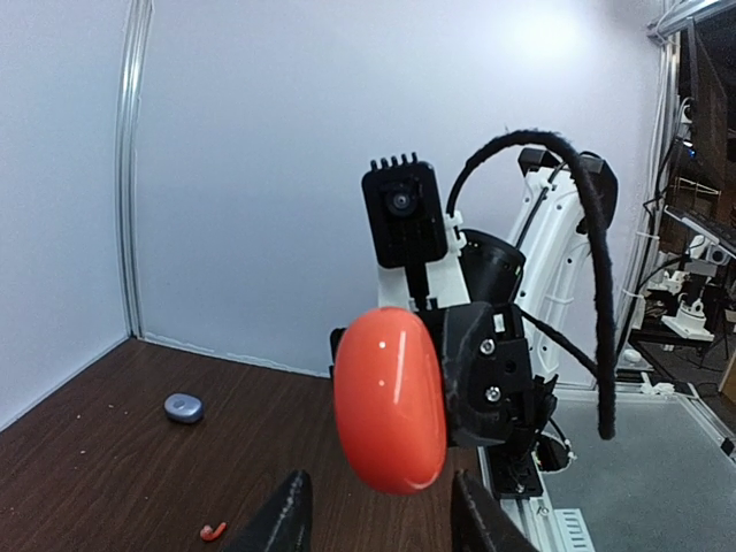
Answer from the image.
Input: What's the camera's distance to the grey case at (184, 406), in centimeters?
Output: 50.7 cm
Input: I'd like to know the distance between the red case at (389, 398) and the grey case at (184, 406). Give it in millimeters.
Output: 540 mm
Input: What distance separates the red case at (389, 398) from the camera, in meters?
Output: 0.078 m
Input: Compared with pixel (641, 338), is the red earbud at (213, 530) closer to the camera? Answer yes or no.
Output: yes
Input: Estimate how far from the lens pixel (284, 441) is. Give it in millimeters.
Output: 506 mm
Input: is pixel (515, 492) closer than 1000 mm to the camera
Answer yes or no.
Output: yes
